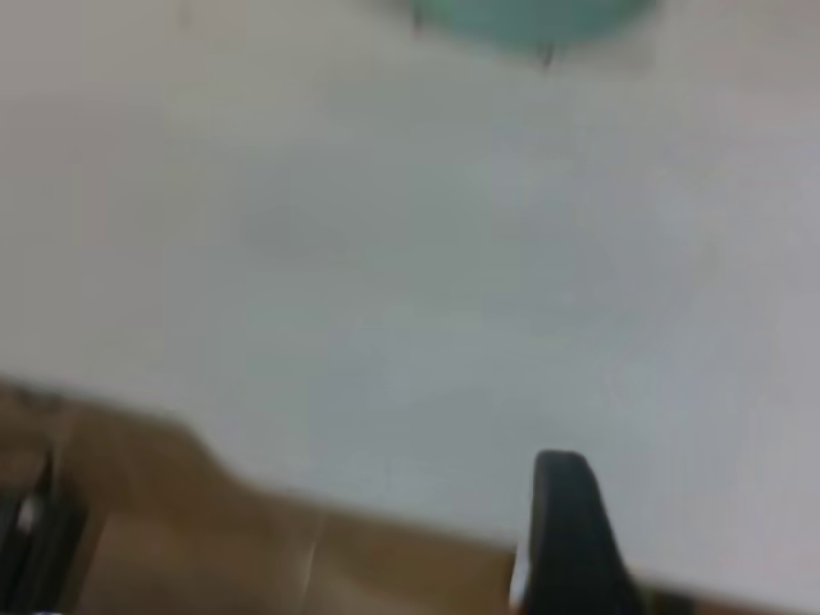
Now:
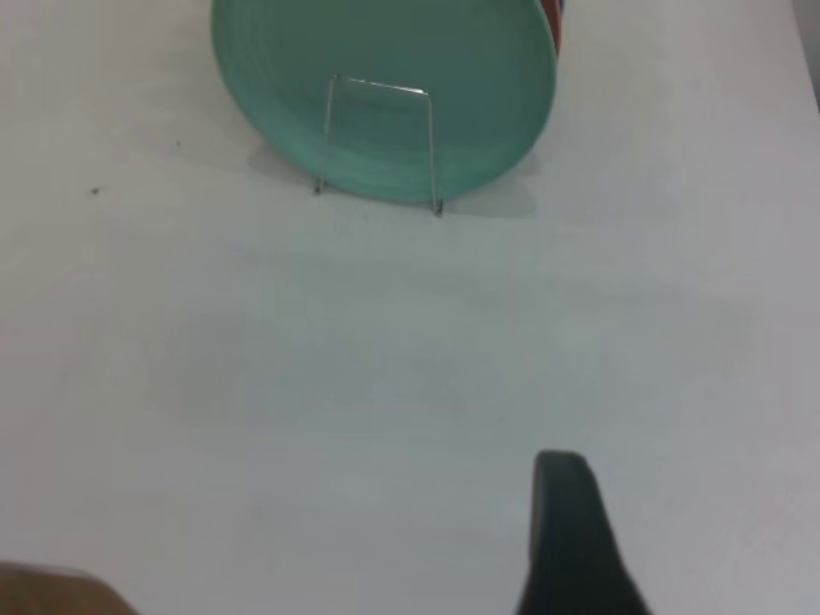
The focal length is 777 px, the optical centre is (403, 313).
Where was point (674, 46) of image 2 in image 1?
out of view
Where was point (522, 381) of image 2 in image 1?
[615, 253]
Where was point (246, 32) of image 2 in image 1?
out of view
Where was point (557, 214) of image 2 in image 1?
[676, 72]
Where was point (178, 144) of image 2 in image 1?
out of view
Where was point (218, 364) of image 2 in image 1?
[304, 210]
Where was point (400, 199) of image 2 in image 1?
[504, 43]
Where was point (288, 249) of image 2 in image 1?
[381, 92]
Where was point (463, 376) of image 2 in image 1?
[553, 243]
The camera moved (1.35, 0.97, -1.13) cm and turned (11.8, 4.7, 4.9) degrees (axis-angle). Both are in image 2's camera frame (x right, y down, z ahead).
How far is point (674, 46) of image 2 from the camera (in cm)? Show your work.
In image 1: out of view, so can't triangulate
Depth ≈ 62.9 cm
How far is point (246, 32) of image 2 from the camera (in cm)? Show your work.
In image 1: out of view, so can't triangulate
Depth ≈ 50.8 cm
